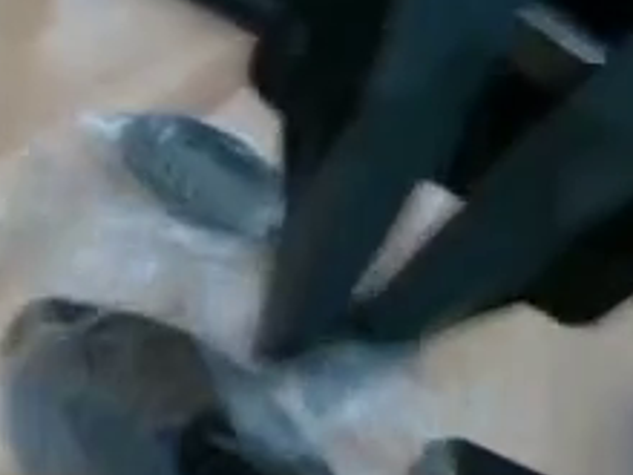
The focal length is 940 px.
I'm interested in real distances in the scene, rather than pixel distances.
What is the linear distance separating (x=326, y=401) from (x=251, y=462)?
0.01 metres

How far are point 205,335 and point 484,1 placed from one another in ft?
0.19

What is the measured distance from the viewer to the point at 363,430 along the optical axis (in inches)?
4.26

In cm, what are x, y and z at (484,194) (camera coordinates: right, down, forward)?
(2.0, -0.5, 12.7)

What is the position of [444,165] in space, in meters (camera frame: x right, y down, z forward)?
(0.016, -0.009, 0.134)

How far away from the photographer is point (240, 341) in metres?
0.11

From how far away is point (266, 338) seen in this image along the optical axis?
0.370 feet

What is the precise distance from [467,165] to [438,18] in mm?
24

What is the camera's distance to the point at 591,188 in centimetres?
12.8

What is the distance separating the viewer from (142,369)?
0.11 metres

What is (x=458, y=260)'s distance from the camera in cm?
12.3

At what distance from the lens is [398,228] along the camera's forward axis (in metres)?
0.13

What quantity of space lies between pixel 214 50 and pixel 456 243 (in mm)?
494

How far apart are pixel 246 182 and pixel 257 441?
335 millimetres

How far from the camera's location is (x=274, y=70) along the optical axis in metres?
0.14

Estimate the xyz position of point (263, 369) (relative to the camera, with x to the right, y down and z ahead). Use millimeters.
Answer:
(-6, 15, 109)

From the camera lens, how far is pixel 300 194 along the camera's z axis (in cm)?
12.5
